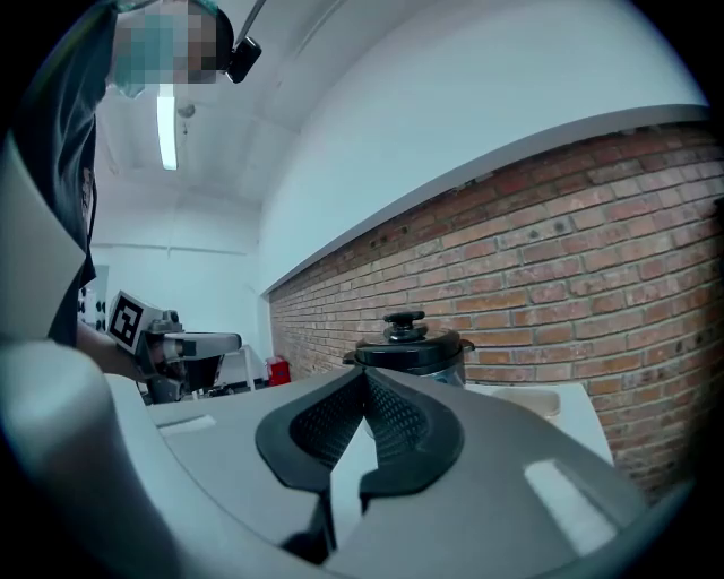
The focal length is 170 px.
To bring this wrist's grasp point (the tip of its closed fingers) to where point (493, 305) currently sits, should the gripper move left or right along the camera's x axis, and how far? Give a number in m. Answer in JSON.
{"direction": "right", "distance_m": 0.412}

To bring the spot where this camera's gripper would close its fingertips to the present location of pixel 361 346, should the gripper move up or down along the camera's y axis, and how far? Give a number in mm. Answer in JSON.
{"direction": "down", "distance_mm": 85}

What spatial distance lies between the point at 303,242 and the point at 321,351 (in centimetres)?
81.1

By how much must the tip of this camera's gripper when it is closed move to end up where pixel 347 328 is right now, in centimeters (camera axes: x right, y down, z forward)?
(-8.8, 19.6, 88.0)

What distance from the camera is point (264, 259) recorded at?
2157mm

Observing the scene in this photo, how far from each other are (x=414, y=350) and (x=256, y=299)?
9.152 feet

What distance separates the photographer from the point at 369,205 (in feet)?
2.198

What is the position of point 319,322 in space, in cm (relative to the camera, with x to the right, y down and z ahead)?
(-33.2, 27.3, 123.9)

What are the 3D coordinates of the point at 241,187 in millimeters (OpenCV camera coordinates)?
(-1983, -1614, 2179)

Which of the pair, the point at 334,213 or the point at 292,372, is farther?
the point at 292,372

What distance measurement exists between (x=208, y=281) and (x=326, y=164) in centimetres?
242.9

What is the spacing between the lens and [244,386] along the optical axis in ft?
6.724

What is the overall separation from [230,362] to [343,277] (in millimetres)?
2386

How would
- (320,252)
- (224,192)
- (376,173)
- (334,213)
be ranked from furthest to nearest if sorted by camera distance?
(224,192), (320,252), (334,213), (376,173)

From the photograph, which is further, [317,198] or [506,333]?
[317,198]

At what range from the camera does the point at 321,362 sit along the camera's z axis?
1.218 m

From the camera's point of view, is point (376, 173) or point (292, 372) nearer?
point (376, 173)

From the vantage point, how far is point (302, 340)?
1486 mm

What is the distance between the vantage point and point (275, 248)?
1728 millimetres

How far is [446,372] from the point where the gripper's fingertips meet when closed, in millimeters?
249

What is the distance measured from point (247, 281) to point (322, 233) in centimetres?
220.3

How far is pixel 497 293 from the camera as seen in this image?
0.449m

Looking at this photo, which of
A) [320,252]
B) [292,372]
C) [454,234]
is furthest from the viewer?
[292,372]

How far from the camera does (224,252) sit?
222.8 cm

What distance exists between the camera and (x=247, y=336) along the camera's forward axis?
2.258 metres

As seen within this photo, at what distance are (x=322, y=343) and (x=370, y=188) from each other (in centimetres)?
104.7

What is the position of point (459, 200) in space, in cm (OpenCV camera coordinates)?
(34.6, -31.0, 52.9)
